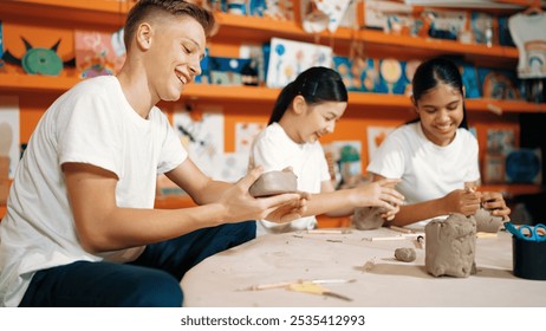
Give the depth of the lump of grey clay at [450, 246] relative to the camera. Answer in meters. 1.998 m.
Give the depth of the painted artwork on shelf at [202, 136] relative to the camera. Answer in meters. 3.609 m.
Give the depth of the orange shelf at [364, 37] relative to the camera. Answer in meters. 3.770 m.
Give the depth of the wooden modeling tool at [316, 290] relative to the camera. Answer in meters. 1.901 m.
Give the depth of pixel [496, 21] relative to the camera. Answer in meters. 4.353 m.
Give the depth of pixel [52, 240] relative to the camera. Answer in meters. 2.083 m.
